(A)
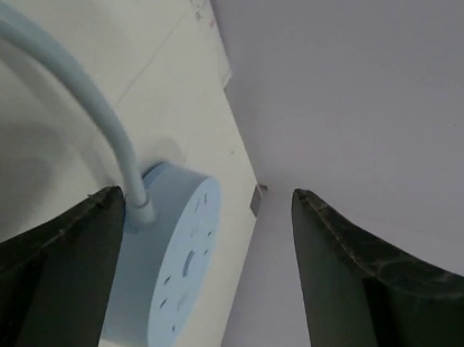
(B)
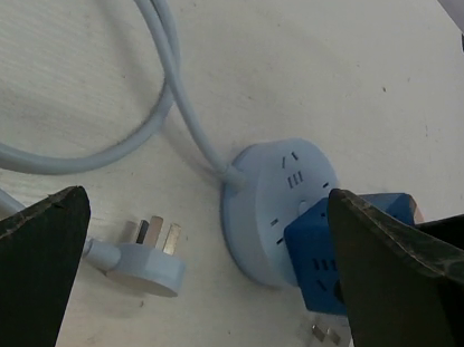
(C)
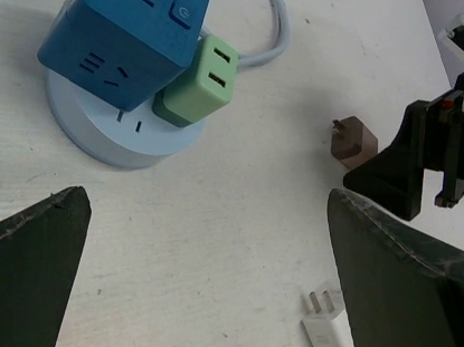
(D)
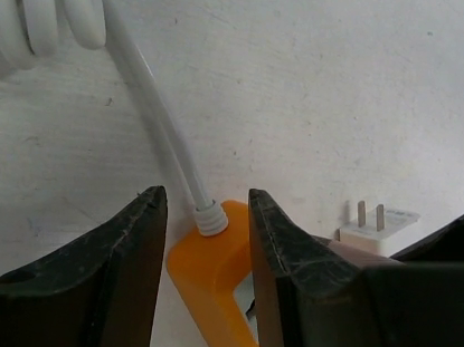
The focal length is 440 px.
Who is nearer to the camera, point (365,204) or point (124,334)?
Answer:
Point (124,334).
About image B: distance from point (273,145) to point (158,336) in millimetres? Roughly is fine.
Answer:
About 141 mm.
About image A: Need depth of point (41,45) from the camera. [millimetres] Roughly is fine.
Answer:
About 116 mm.
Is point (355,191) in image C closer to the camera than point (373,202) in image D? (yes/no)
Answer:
No.
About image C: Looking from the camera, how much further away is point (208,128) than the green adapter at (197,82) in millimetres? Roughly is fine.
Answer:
About 99 mm.
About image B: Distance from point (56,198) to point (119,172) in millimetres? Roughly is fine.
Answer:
About 105 mm.
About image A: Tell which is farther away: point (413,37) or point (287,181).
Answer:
Point (287,181).
